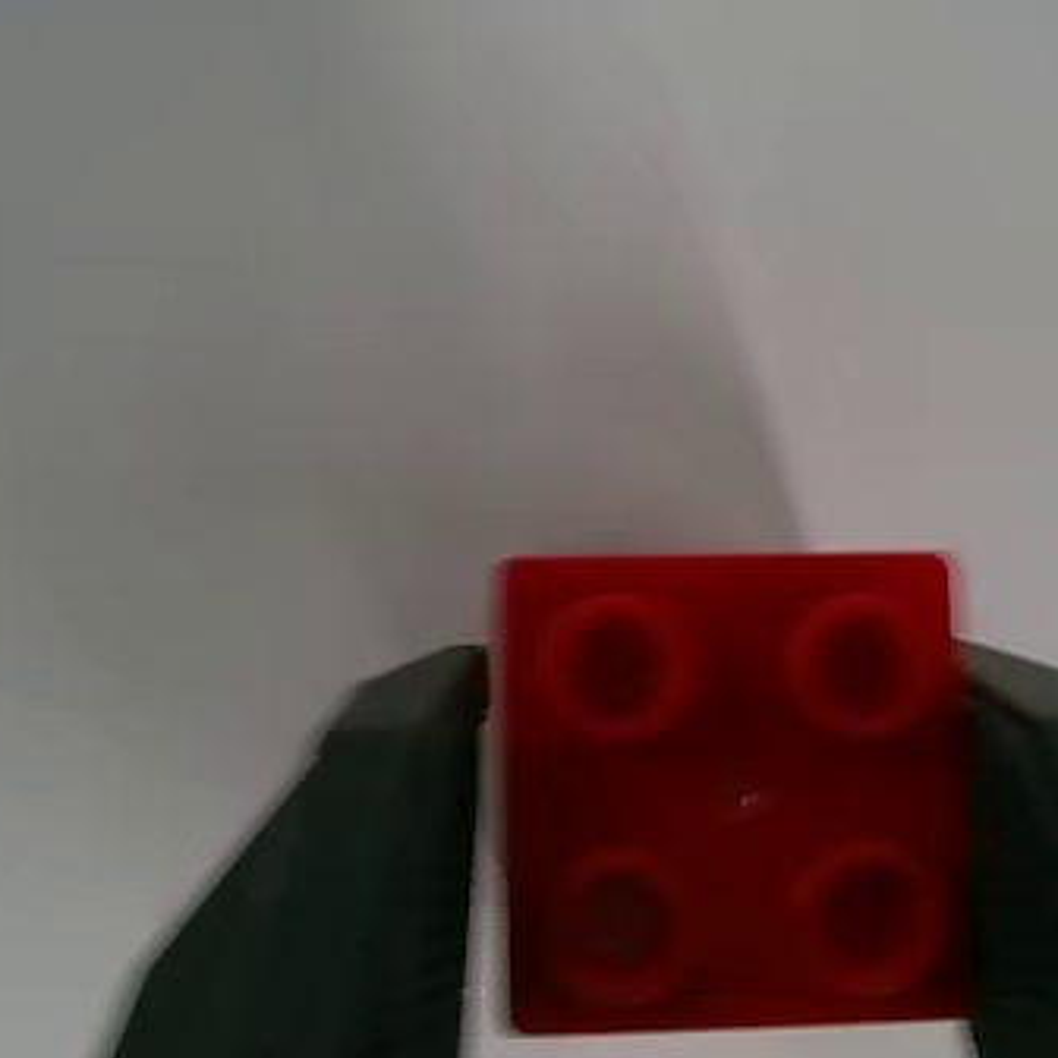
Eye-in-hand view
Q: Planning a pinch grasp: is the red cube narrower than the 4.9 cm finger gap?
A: yes
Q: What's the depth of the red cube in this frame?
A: Depth: 8.2 cm.
